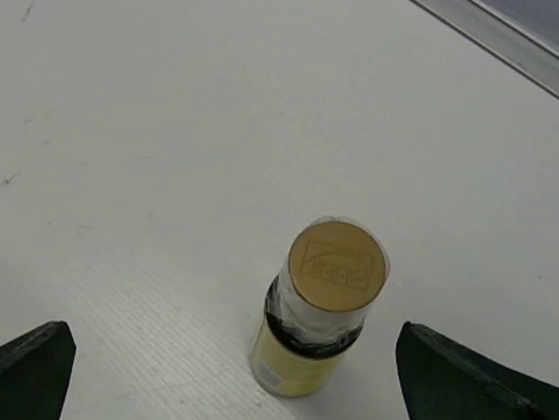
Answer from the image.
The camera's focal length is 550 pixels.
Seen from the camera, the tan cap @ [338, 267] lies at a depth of 6.0 in.
